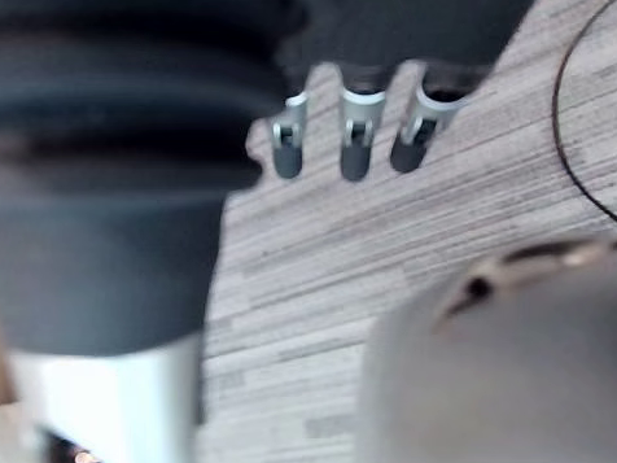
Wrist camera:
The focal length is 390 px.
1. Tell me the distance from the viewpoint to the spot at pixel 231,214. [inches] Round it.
Looks like 28 in.
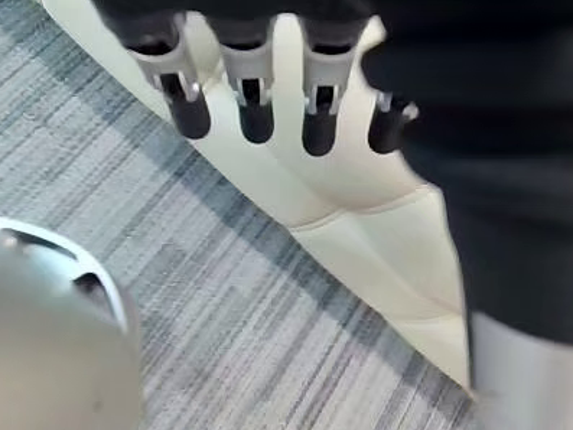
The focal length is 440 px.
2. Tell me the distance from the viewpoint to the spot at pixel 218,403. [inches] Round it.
Looks like 24 in.
